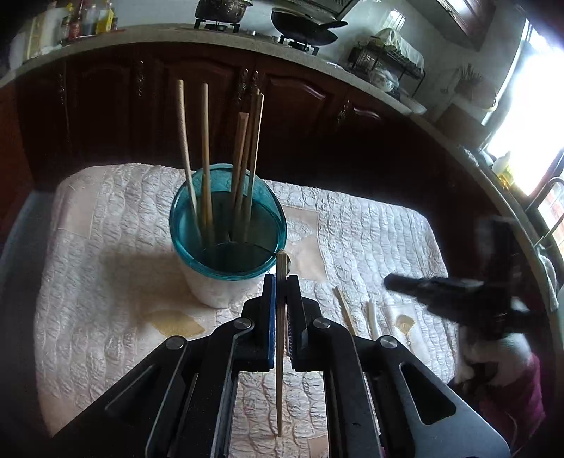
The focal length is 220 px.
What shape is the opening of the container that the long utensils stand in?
The opening is round.
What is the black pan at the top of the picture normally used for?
Cooking or frying food
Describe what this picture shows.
A gripper is held over a pale quilted cloth in a kitchen, where a teal and white container holds several wooden sticks or utensils and more utensils lie on the cloth, with dark cabinets and a counter around it.
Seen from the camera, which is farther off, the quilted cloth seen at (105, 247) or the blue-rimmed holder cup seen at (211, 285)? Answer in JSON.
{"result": "quilted cloth"}
